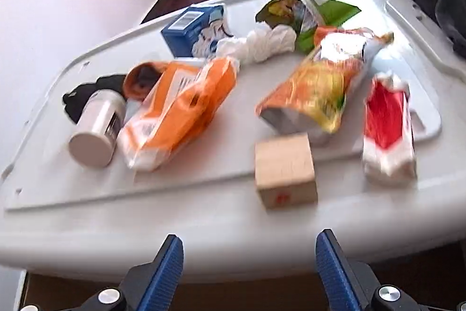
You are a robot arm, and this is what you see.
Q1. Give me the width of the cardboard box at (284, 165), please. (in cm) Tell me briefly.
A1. Measured across, the cardboard box at (284, 165) comes to 3.5 centimeters.

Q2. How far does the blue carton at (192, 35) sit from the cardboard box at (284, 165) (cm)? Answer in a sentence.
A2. The distance of the cardboard box at (284, 165) from the blue carton at (192, 35) is about 21.7 centimeters.

